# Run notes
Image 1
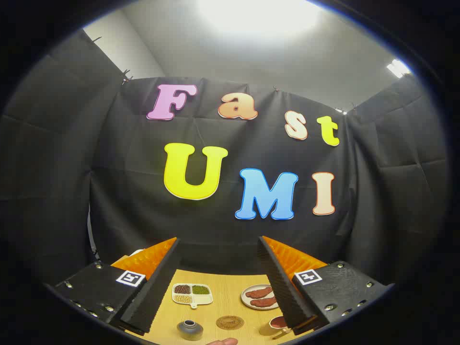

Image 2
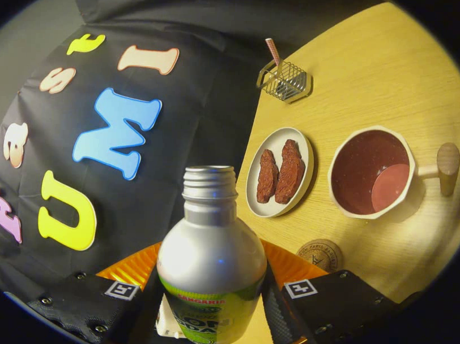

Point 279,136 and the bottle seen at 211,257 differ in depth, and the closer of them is the bottle seen at 211,257.
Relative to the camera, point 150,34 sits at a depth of 59 centimetres.
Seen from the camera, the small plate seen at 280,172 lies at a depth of 34 centimetres.
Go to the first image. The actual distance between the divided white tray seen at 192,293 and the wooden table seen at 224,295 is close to 12 centimetres.
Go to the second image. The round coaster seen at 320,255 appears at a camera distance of 20 centimetres.
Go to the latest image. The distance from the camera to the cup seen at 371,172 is 16 centimetres.
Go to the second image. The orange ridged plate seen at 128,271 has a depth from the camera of 8 centimetres.
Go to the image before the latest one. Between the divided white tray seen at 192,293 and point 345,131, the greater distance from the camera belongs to point 345,131.
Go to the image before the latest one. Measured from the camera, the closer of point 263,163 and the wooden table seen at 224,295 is the wooden table seen at 224,295.
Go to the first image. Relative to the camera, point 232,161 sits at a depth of 77 centimetres.
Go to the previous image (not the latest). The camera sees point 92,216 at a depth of 59 centimetres.
